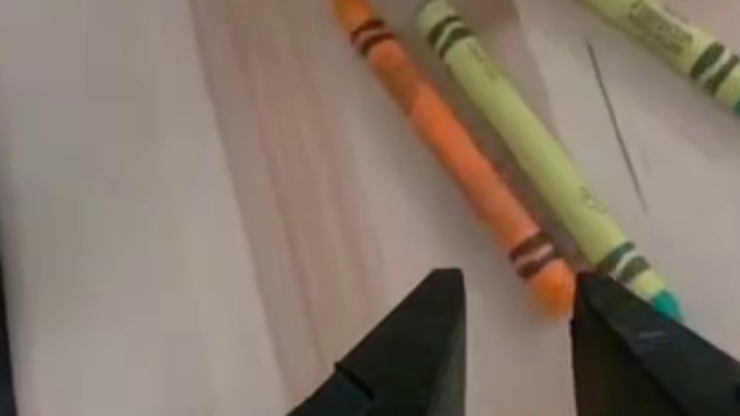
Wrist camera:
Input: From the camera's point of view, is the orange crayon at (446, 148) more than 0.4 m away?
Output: No.
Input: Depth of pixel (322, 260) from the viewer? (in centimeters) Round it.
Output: Roughly 17 cm.
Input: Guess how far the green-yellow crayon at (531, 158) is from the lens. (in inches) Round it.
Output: Roughly 6 in.
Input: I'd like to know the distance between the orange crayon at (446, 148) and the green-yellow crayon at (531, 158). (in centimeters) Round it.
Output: Roughly 2 cm.
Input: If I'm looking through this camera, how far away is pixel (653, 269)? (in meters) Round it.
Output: Roughly 0.14 m.
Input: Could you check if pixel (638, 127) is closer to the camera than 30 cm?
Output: Yes.
